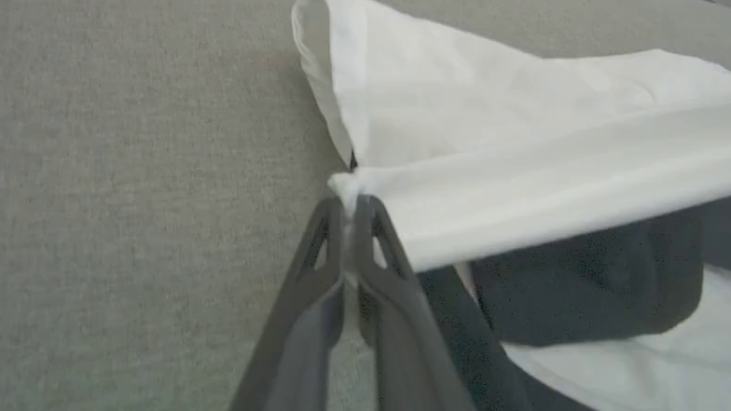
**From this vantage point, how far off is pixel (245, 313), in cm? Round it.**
The camera is 16 cm from pixel (245, 313).

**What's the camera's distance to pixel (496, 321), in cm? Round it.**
Roughly 19 cm from the viewpoint.

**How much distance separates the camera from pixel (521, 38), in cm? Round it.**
It's 33 cm away.

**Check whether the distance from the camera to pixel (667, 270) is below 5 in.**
No.

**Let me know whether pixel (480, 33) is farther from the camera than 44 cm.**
No.

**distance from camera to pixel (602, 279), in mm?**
Pixel (602, 279) sits about 220 mm away.

